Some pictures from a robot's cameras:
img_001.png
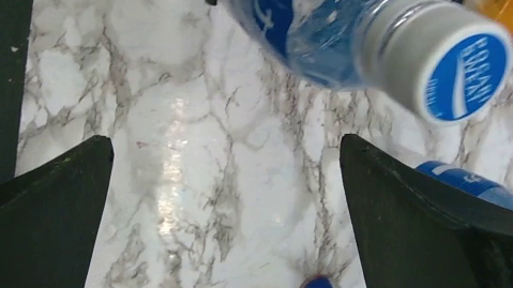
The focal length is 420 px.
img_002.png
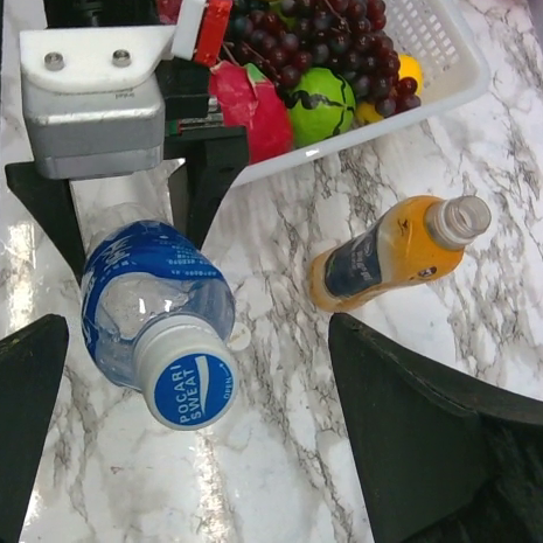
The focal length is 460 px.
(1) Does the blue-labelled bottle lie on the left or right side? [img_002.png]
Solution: Left.
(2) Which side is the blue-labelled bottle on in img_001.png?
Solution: Right.
